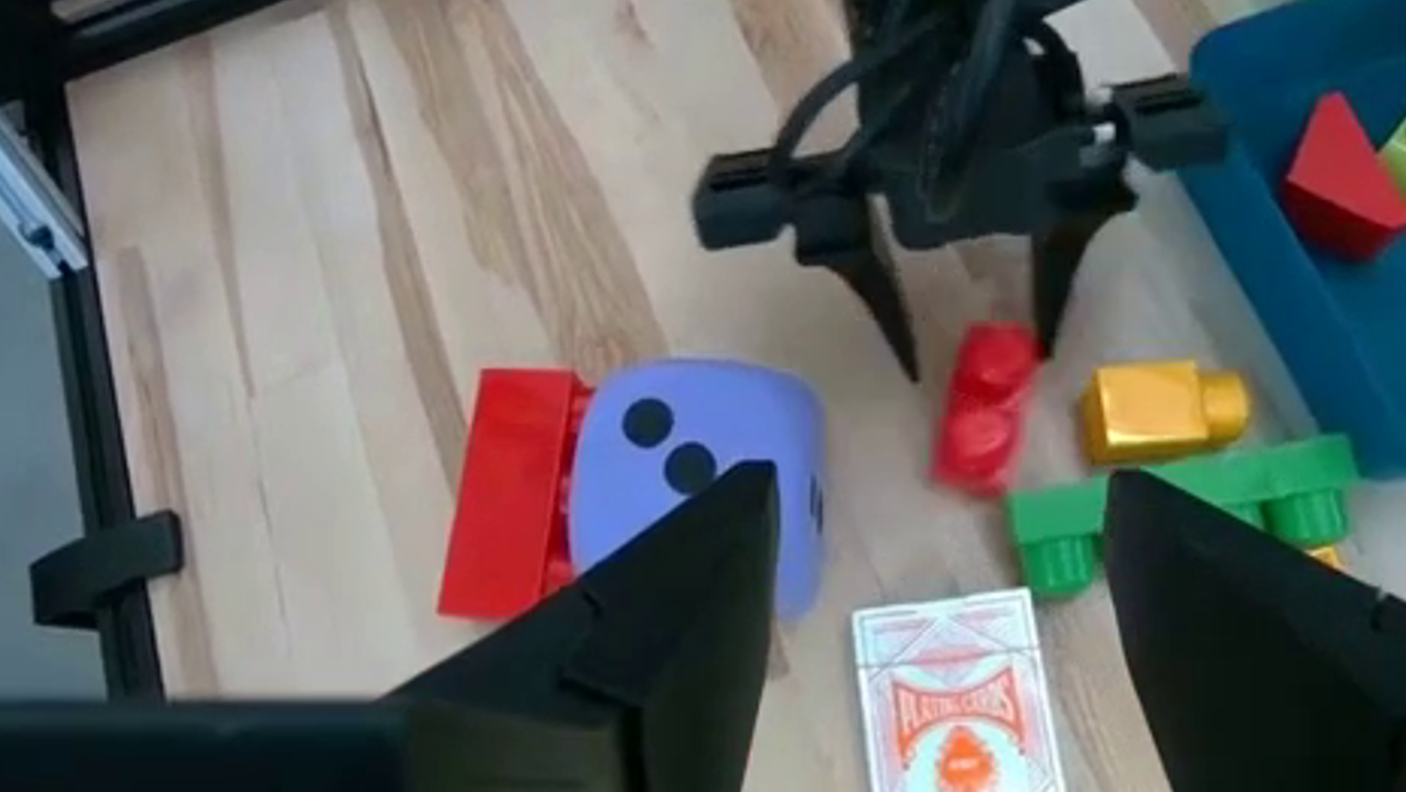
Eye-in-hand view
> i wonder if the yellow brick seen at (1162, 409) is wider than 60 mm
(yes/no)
no
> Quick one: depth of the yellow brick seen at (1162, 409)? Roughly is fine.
It's roughly 0.37 m from the lens.
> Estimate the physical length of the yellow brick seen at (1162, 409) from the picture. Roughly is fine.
I'd guess 0.06 m.
